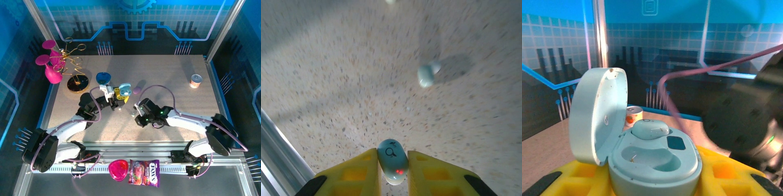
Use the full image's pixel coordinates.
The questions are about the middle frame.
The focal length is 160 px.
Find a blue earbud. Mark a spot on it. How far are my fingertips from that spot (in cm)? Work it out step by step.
Where the fingertips would meet: at (394, 159), depth ≈ 9.3 cm
Blue earbud: at (392, 157), depth ≈ 8.0 cm
Ahead = object depth - fingertip depth = 8.0 - 9.3 = -1.3 cm
Right of the fingertips ≈ -0.1 cm
Down from the fingertips ≈ -0.5 cm
Distance = √(ahead² + right² + down²) = √((-1.3)² + (-0.1)² + (-0.5)²) = 1.4 cm
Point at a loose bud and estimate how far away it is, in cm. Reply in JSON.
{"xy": [426, 75], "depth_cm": 14.7}
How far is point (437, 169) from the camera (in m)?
0.07
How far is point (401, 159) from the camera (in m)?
0.08
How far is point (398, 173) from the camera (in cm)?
7.8
